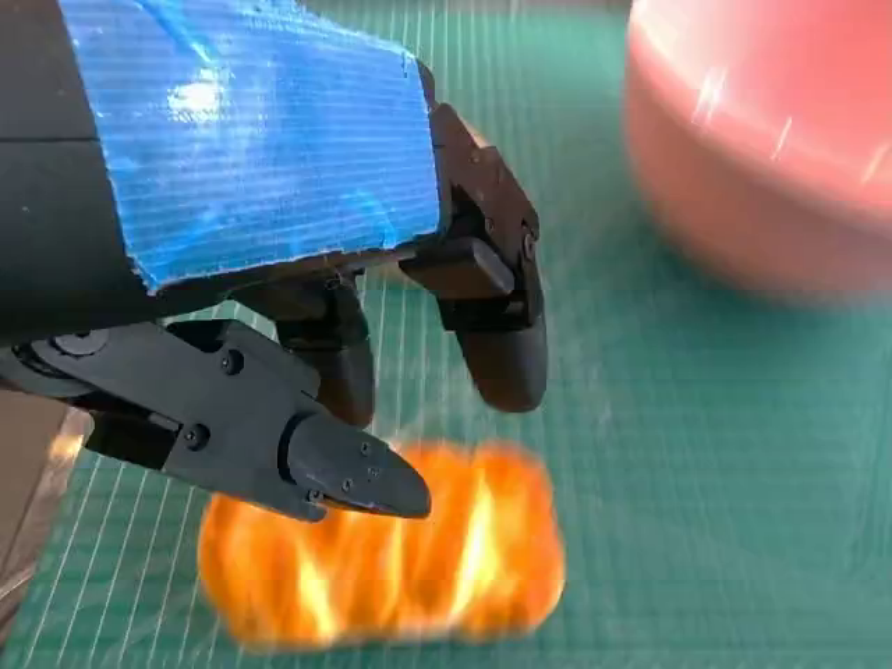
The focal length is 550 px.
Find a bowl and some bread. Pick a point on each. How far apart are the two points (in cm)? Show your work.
Bowl: at (767, 152), depth ≈ 17.5 cm
Bread: at (383, 566), depth ≈ 15.8 cm
Gap across the image ≈ 17.5 cm
Depth gap = 17.5 - 15.8 = 1.7 cm
Distance = sqrt(gap across the image^2 + depth gap^2) = sqrt(17.5^2 + 1.7^2) = 17.6 cm
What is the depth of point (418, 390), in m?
0.232
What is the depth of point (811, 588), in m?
0.193
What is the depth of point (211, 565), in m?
0.157
